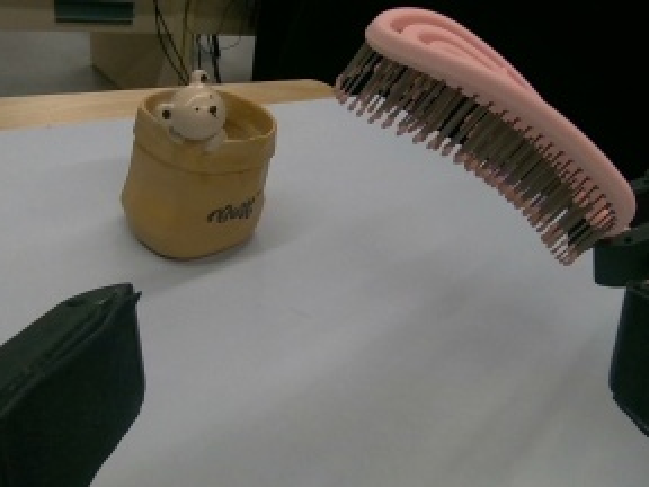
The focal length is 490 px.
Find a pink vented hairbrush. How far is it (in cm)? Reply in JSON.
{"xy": [429, 82], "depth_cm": 15.2}
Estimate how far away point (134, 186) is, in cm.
27.6
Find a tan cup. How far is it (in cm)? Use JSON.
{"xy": [192, 192], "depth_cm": 26.3}
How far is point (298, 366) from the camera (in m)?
0.254
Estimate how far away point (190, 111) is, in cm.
23.0
